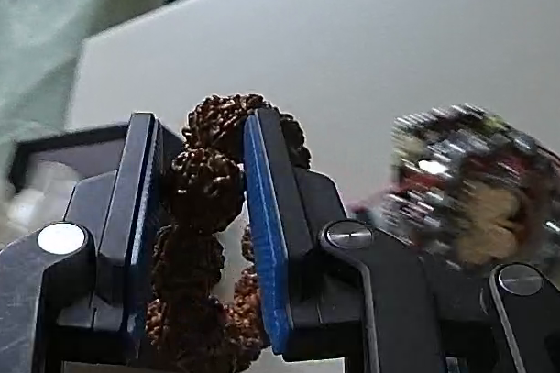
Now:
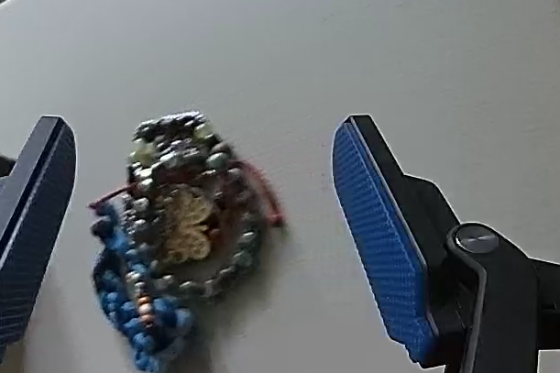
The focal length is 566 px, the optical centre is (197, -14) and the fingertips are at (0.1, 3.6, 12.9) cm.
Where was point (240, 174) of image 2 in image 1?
[548, 161]
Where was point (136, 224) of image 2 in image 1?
[422, 221]
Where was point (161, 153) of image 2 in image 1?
[438, 146]
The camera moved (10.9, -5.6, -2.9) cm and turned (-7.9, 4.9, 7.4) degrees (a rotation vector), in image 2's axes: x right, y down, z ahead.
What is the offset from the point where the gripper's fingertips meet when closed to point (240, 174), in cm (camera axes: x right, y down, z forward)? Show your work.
Same point in image 1: (548, 161)
Lens distortion: too large to triangulate
Estimated depth ≈ 23.4 cm
Right of the camera ≈ 1.8 cm
Down from the camera ≈ 8.1 cm
Offset = (right, down, depth) − fingertips = (1.8, 8.1, 23.4) − (0.1, 3.6, 12.9) = (1.7, 4.5, 10.5) cm
Between the fingers? no
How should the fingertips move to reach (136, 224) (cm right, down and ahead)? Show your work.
Same point in image 1: (422, 221)
Lens distortion: too large to triangulate
Estimated depth ≈ 23.6 cm
Right of the camera ≈ -2.8 cm
Down from the camera ≈ 10.7 cm
Offset = (right, down, depth) − fingertips = (-2.8, 10.7, 23.6) − (0.1, 3.6, 12.9) = (-2.9, 7.1, 10.7) cm
Between the fingers? no
